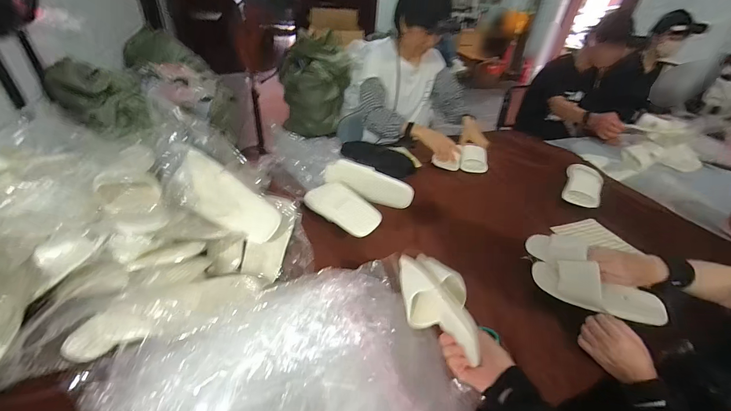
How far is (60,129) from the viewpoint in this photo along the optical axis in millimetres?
1370

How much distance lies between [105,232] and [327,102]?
2413mm

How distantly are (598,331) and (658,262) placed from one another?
0.651ft

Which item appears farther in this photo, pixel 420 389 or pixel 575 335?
pixel 575 335

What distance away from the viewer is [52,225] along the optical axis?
53.8 cm

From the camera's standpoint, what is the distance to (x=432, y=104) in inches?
55.91

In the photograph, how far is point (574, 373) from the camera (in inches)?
21.22

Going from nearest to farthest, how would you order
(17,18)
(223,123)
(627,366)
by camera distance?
(627,366), (17,18), (223,123)

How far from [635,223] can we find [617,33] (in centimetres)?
110.0

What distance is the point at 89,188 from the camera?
577mm

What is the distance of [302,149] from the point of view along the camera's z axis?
3.701 feet

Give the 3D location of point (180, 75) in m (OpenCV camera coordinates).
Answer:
(-1.327, -0.930, 2.205)

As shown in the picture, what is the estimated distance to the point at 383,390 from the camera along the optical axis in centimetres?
44.8

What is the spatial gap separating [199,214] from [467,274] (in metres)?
0.595

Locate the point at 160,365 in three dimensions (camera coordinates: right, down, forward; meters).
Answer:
(-0.301, 0.235, 0.452)

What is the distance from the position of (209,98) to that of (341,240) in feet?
6.840

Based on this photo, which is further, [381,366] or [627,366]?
[627,366]

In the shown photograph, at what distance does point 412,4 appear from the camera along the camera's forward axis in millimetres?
1122

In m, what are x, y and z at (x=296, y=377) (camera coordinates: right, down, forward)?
(-0.107, 0.268, 0.481)

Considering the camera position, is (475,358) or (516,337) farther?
(516,337)

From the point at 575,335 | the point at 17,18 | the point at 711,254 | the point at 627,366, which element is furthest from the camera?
the point at 17,18

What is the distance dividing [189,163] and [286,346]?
18.21 inches

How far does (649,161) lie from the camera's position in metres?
1.208
